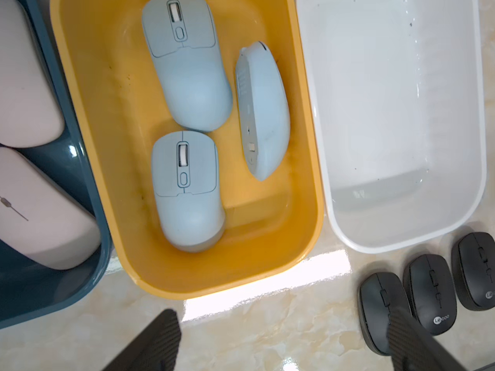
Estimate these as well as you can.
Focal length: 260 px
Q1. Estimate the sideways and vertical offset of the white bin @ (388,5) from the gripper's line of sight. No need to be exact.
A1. Right 108 millimeters / up 115 millimeters.

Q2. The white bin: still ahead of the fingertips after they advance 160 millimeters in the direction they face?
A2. Yes.

